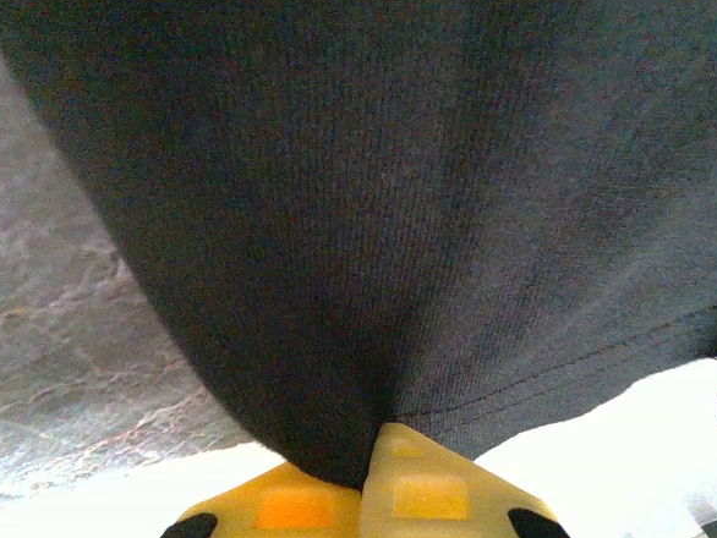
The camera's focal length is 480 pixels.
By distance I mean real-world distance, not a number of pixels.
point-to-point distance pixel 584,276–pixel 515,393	1.6 inches
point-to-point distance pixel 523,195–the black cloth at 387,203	0.8 inches
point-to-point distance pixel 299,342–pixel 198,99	1.6 inches
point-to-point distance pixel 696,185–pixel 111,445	4.4 inches
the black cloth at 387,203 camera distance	2.5 inches
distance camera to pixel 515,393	4.6 inches
